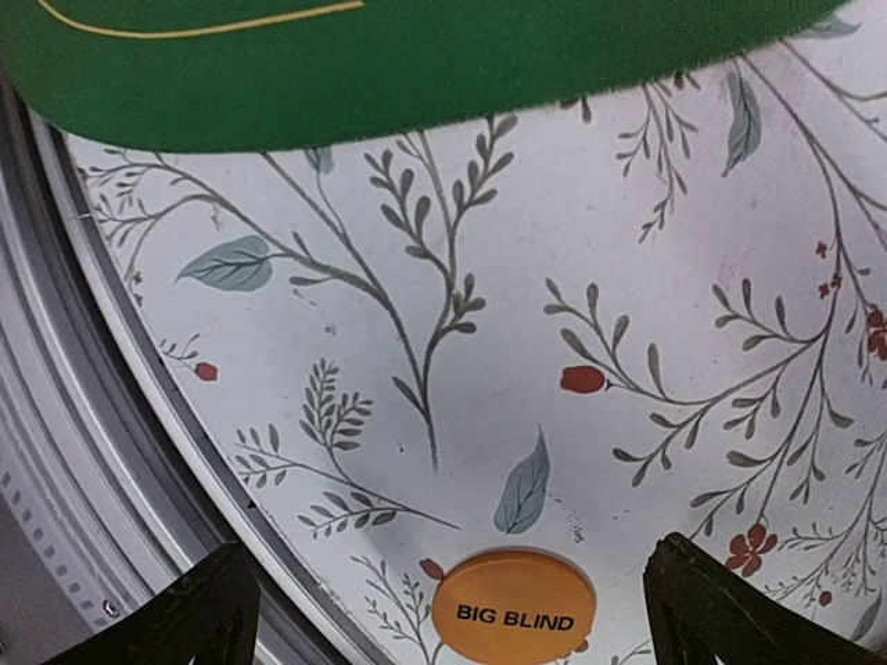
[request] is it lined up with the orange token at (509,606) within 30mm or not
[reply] no
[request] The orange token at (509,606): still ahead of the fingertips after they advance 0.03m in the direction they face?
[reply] no
